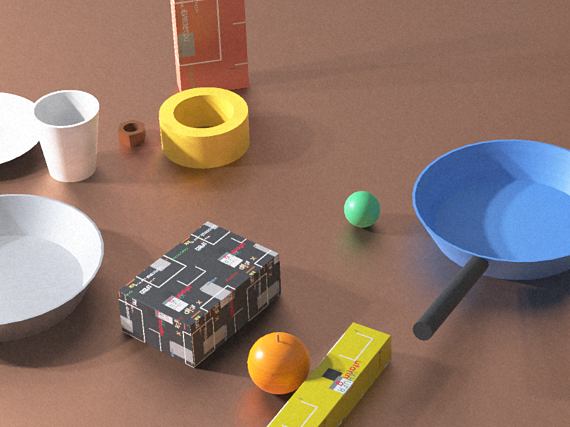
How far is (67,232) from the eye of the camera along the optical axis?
2.082 meters

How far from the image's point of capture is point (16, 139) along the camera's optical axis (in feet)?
7.446

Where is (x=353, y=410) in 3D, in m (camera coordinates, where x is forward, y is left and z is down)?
(1.852, -0.071, 0.206)

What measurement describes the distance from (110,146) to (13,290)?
0.304 metres

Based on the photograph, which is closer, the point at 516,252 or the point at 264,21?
the point at 516,252

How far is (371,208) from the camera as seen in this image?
2.078 meters

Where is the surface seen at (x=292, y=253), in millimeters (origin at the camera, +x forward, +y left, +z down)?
(2068, -9, 47)

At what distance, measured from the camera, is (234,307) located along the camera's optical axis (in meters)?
1.937

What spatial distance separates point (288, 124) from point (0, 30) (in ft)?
1.565

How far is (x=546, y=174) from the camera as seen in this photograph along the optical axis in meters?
2.152

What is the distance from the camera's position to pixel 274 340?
1.853 metres

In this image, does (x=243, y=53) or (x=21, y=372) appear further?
(x=243, y=53)

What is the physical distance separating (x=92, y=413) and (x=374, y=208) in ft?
1.423

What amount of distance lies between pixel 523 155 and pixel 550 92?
19.6 centimetres

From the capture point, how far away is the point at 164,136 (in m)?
2.218

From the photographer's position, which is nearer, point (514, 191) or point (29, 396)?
point (29, 396)

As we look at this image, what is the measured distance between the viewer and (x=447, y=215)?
2110 millimetres

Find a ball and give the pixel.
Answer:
(362,209)
